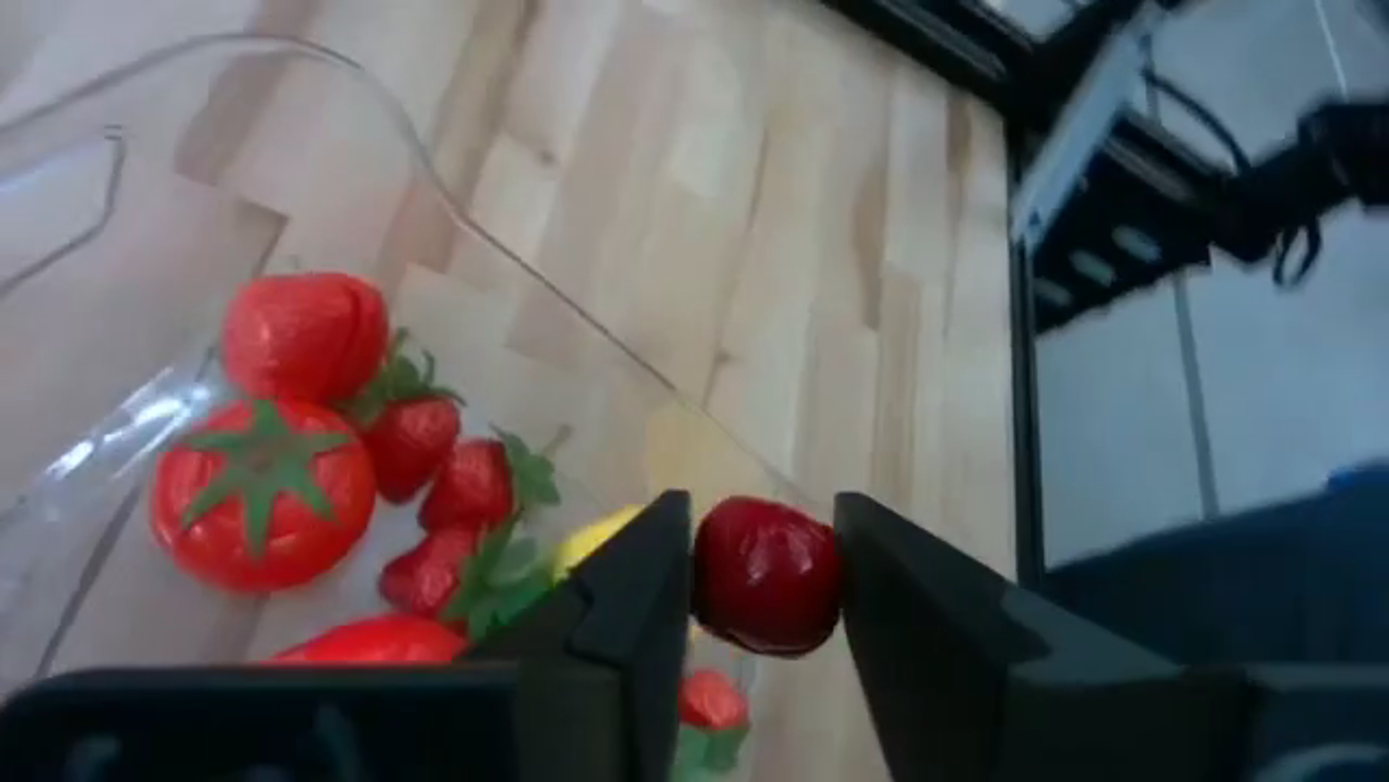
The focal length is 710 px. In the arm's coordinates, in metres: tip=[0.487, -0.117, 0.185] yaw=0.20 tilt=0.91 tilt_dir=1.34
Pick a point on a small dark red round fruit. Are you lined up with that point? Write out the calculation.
Small dark red round fruit: at (765, 576)
Spot straight below the gripper: (765, 521)
Offset right in the image: about -0.007 m
Offset up in the image: about -0.011 m
Image right, in the arm's axes = (cos(yaw), sin(yaw)) = (cos(0.20), sin(0.20)) = (0.980, 0.199)
Image up, in the arm's axes = (-sin(yaw), cos(yaw)) = (-0.199, 0.980)
Move = offset right * image right + offset up * image up = -0.007 * (0.980, 0.199) + (-0.011) * (-0.199, 0.980) = (-0.005, -0.012) m
Target = tip + move = (0.487, -0.117) + (-0.005, -0.012) = (0.482, -0.129) m
Distance to move = sqrt((-0.005)^2 + (-0.012)^2) = 0.013 m
Lined up (within 0.02 m)? 0.013 < 0.02, so yes
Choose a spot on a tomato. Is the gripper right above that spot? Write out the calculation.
Tomato: at (261, 505)
Spot straight below the gripper: (765, 521)
Offset right in the image: about -0.078 m
Offset up in the image: about 0.024 m
Image right, in the arm's axes = (cos(yaw), sin(yaw)) = (cos(0.20), sin(0.20)) = (0.980, 0.199)
Image up, in the arm's axes = (-sin(yaw), cos(yaw)) = (-0.199, 0.980)
Move = offset right * image right + offset up * image up = -0.078 * (0.980, 0.199) + 0.024 * (-0.199, 0.980) = (-0.081, 0.008) m
Target = tip + move = (0.487, -0.117) + (-0.081, 0.008) = (0.406, -0.109) m
Distance to move = sqrt((-0.081)^2 + 0.008^2) = 0.081 m
Lined up (within 0.02 m)? 0.081 >= 0.02, so no
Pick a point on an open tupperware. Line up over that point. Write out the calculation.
Open tupperware: at (435, 196)
Spot straight below the gripper: (765, 521)
Offset right in the image: about -0.052 m
Offset up in the image: about 0.168 m
Image right, in the arm's axes = (cos(yaw), sin(yaw)) = (cos(0.20), sin(0.20)) = (0.980, 0.199)
Image up, in the arm's axes = (-sin(yaw), cos(yaw)) = (-0.199, 0.980)
Move = offset right * image right + offset up * image up = -0.052 * (0.980, 0.199) + 0.168 * (-0.199, 0.980) = (-0.084, 0.154) m
Target = tip + move = (0.487, -0.117) + (-0.084, 0.154) = (0.403, 0.037) m
Distance to move = sqrt((-0.084)^2 + 0.154^2) = 0.175 m
Already lined up (within 0.02 m)? 0.175 >= 0.02, so no
